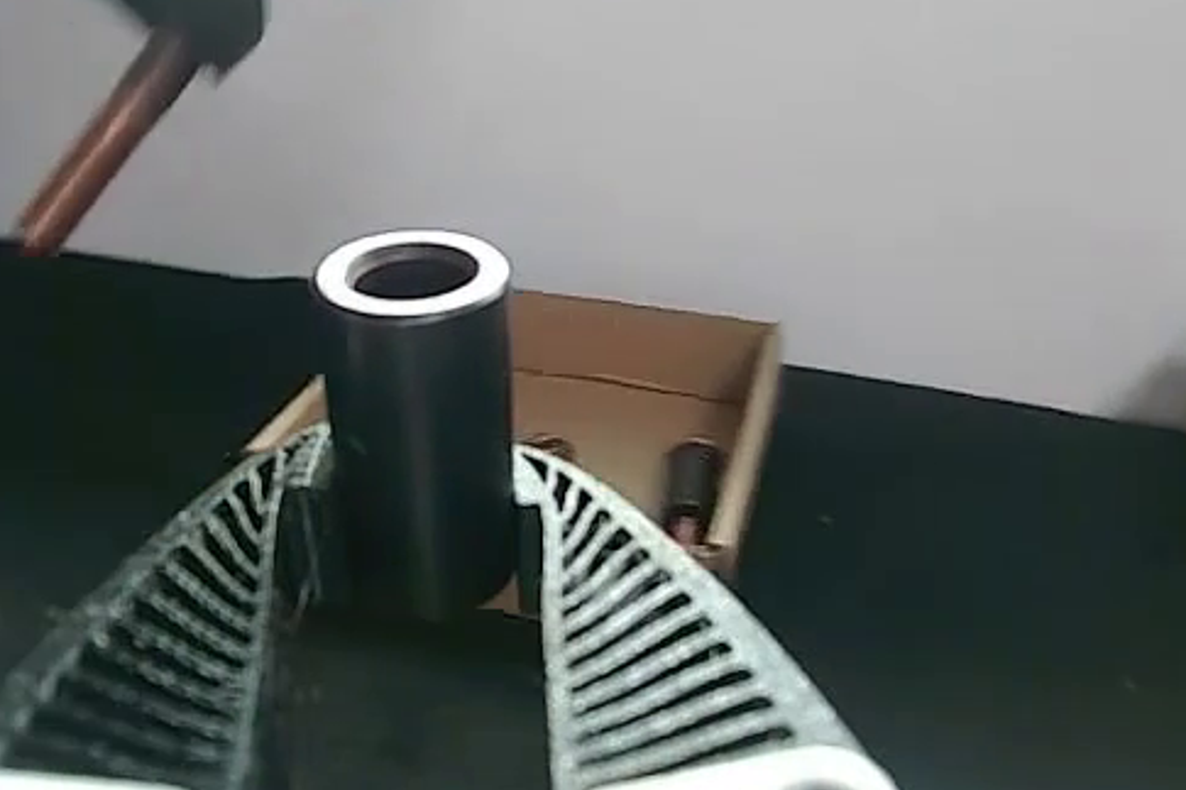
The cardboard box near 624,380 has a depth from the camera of nineteen inches.
